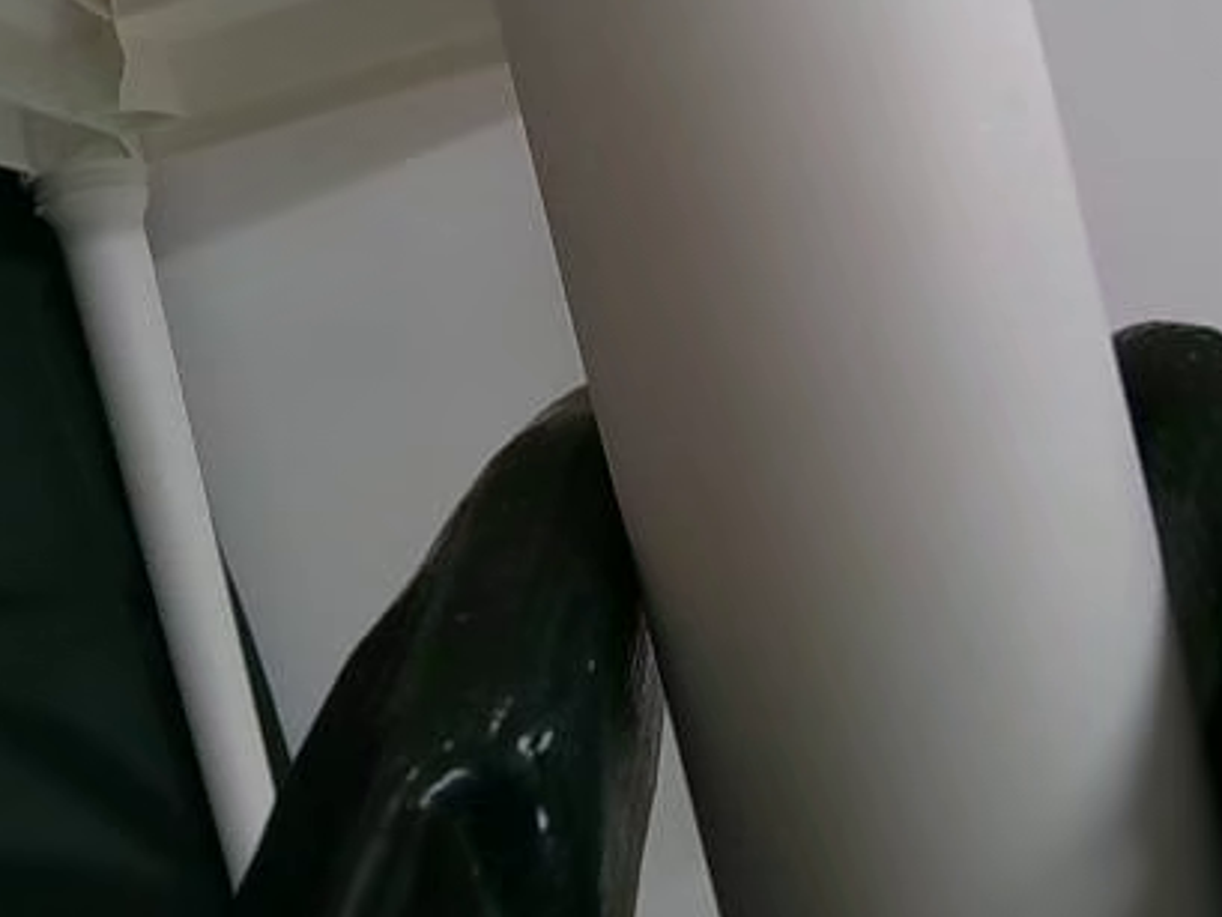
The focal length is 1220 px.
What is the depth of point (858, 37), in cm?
6.5
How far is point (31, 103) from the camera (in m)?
0.46
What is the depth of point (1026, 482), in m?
0.07
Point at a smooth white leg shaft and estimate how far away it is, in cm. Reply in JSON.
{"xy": [793, 120], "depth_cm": 6.4}
